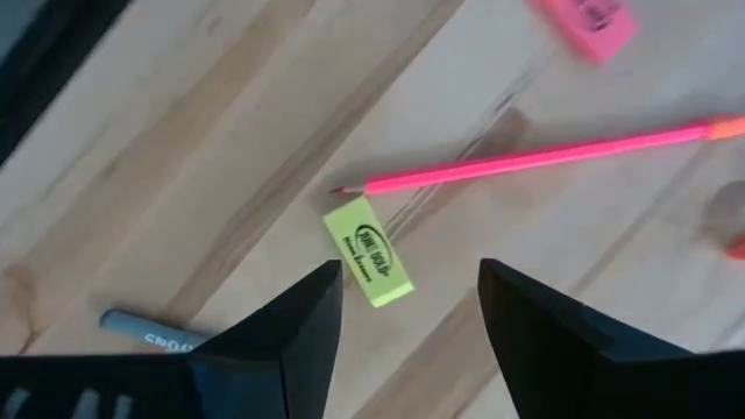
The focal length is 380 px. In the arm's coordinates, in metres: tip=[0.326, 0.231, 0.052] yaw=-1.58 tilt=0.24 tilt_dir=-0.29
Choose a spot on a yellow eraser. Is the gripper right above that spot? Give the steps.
Yellow eraser: at (353, 225)
Going straight down, the gripper lands at: (395, 236)
Offset right in the image ~ -0.018 m
Offset up in the image ~ 0.006 m
Image right, in the arm's axes = (cos(yaw), sin(yaw)) = (cos(-1.58), sin(-1.58)) = (-0.009, -1.000)
Image up, in the arm's axes = (-sin(yaw), cos(yaw)) = (1.000, -0.009)
Move = offset right * image right + offset up * image up = -0.018 * (-0.009, -1.000) + 0.006 * (1.000, -0.009) = (0.006, 0.018) m
New position = tip + move = (0.326, 0.231) + (0.006, 0.018) = (0.332, 0.249) m
Length of the move = sqrt(0.006**2 + 0.018**2) = 0.019 m
Lined up (within 0.02 m)? 0.019 < 0.02, so yes
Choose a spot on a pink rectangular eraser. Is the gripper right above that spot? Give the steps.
Pink rectangular eraser: at (596, 22)
Going straight down, the gripper lands at: (395, 236)
Offset right in the image ~ 0.081 m
Offset up in the image ~ 0.090 m
Image right, in the arm's axes = (cos(yaw), sin(yaw)) = (cos(-1.58), sin(-1.58)) = (-0.009, -1.000)
Image up, in the arm's axes = (-sin(yaw), cos(yaw)) = (1.000, -0.009)
Move = offset right * image right + offset up * image up = 0.081 * (-0.009, -1.000) + 0.090 * (1.000, -0.009) = (0.089, -0.082) m
New position = tip + move = (0.326, 0.231) + (0.089, -0.082) = (0.415, 0.149) m
Length of the move = sqrt(0.089**2 + (-0.082)**2) = 0.121 m
Lined up (within 0.02 m)? 0.121 >= 0.02, so no
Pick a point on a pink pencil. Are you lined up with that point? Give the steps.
Pink pencil: at (723, 128)
Going straight down, the gripper lands at: (395, 236)
Offset right in the image ~ 0.144 m
Offset up in the image ~ 0.048 m
Image right, in the arm's axes = (cos(yaw), sin(yaw)) = (cos(-1.58), sin(-1.58)) = (-0.009, -1.000)
Image up, in the arm's axes = (-sin(yaw), cos(yaw)) = (1.000, -0.009)
Move = offset right * image right + offset up * image up = 0.144 * (-0.009, -1.000) + 0.048 * (1.000, -0.009) = (0.047, -0.144) m
New position = tip + move = (0.326, 0.231) + (0.047, -0.144) = (0.373, 0.087) m
Length of the move = sqrt(0.047**2 + (-0.144)**2) = 0.151 m
Lined up (within 0.02 m)? 0.151 >= 0.02, so no
